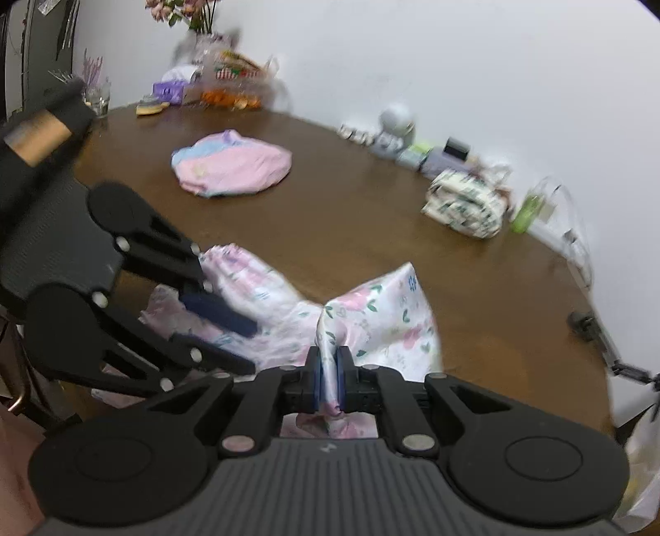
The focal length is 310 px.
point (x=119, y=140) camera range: 50.6 cm.
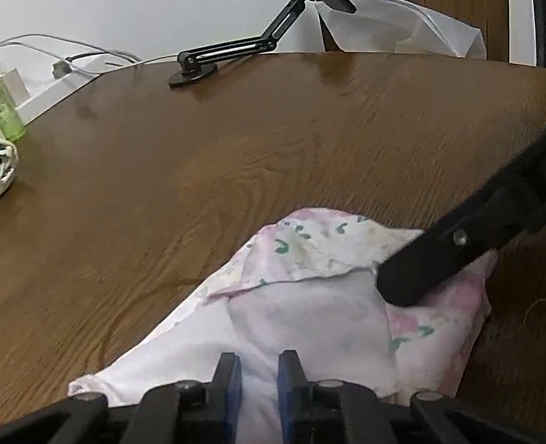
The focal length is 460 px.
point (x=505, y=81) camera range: 32.0 cm.
